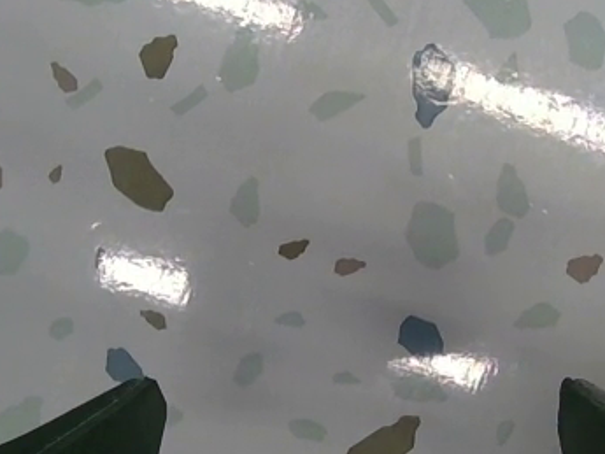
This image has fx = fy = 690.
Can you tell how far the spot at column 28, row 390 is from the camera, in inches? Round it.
around 8 in
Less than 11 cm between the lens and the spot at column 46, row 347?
no
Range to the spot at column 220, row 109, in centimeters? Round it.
around 19 cm
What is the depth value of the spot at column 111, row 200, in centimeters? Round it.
around 20 cm
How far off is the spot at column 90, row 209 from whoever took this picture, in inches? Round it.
around 8 in
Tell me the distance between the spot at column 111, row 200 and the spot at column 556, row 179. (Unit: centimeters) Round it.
around 13 cm
